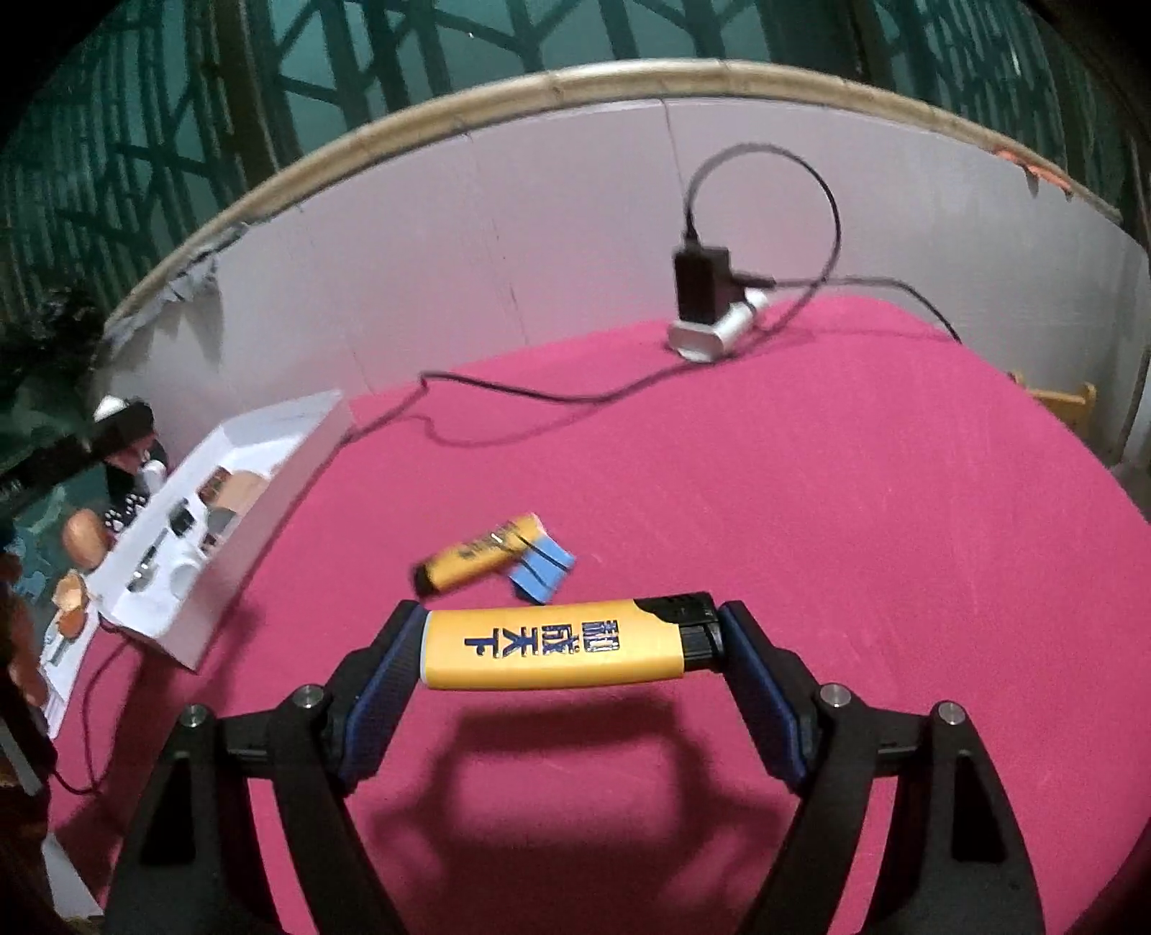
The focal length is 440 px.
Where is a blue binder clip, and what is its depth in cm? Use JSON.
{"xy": [543, 568], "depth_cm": 21.8}
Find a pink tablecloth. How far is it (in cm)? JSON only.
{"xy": [827, 518], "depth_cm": 21.1}
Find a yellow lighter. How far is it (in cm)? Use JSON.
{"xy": [554, 645], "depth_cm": 10.4}
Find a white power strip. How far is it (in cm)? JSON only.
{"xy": [712, 334], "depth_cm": 34.9}
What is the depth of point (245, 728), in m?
0.06
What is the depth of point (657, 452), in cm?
28.5
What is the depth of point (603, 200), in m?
0.37
